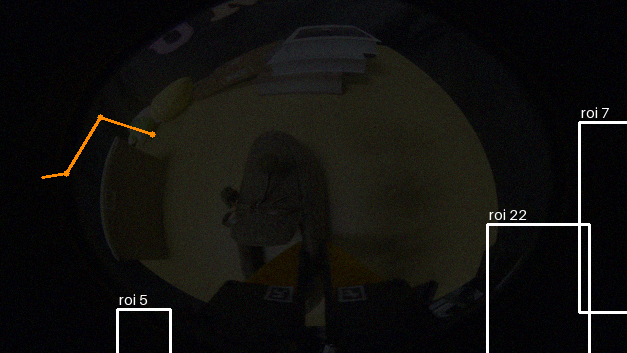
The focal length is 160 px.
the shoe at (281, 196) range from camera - 14 cm
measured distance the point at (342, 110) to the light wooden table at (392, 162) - 13 cm
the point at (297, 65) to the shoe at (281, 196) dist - 26 cm
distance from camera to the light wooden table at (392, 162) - 21 cm
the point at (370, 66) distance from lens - 27 cm
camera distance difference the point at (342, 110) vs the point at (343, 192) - 4 cm
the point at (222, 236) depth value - 21 cm
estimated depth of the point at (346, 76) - 27 cm
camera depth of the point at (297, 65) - 21 cm
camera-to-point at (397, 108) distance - 23 cm
